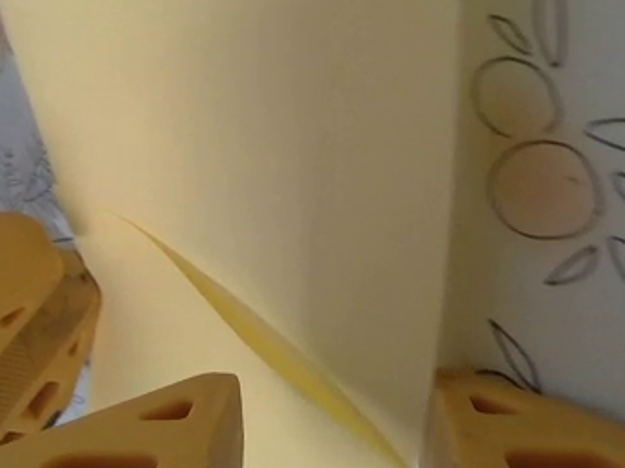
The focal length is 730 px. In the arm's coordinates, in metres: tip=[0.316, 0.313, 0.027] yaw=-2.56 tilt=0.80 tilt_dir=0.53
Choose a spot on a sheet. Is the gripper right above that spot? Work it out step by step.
Sheet: at (235, 15)
Where the gripper would land: (384, 370)
Gap right in the image ~ -0.027 m
Gap up in the image ~ 0.045 m
Image right, in the arm's axes = (cos(yaw), sin(yaw)) = (cos(-2.56), sin(-2.56)) = (-0.836, -0.549)
Image up, in the arm's axes = (-sin(yaw), cos(yaw)) = (0.549, -0.836)
Move = gap right * image right + gap up * image up = -0.027 * (-0.836, -0.549) + 0.045 * (0.549, -0.836) = (0.047, -0.023) m
Target = tip + move = (0.316, 0.313) + (0.047, -0.023) = (0.363, 0.290) m
Length of the move = sqrt(0.047**2 + (-0.023)**2) = 0.052 m
Lined up (within 0.02 m)? 0.052 >= 0.02, so no
